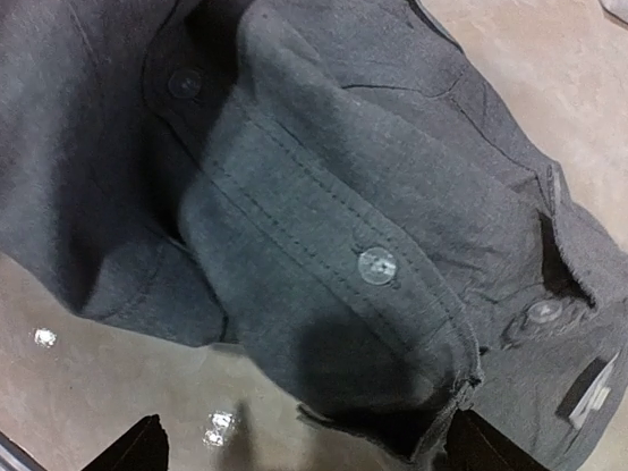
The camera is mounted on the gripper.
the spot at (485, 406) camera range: 154 mm
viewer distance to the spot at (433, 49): 181 mm
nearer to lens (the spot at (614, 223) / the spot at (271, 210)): the spot at (271, 210)
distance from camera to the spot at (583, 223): 166 mm
